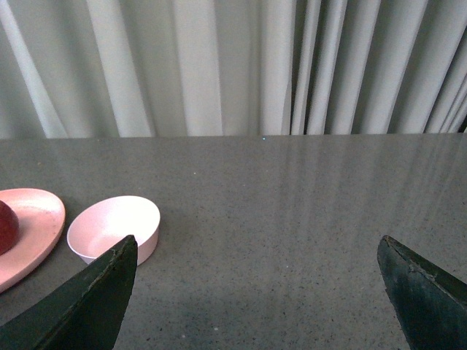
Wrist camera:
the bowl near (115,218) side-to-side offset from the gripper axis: 18.9 centimetres to the left
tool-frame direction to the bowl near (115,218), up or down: down
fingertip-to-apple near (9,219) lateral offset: 32.1 centimetres to the left
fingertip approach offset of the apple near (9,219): 24.1 centimetres
